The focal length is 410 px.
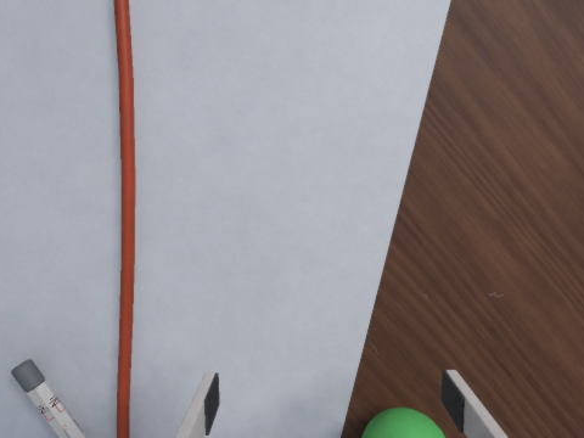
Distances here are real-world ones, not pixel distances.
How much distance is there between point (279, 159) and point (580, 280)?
6.33 inches

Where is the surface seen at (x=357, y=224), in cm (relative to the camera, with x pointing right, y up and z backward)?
(3.2, -0.3, -19.7)

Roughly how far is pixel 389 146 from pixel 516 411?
6.10 inches

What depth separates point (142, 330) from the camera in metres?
0.209

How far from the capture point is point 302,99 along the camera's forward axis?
0.188m

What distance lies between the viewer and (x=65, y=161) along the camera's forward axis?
196 millimetres

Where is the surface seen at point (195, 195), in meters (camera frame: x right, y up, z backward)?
(-0.047, 0.011, -0.197)

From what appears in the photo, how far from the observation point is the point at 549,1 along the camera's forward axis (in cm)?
17.9

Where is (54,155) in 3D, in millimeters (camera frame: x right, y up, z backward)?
(-113, 30, -195)

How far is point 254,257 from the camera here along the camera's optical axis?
0.201m

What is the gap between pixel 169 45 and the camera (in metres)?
0.186

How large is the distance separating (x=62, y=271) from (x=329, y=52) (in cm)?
16.7

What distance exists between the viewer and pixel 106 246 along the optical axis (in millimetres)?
202

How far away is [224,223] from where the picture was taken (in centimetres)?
19.8

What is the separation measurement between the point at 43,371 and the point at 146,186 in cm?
11.4

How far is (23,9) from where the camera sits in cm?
18.5
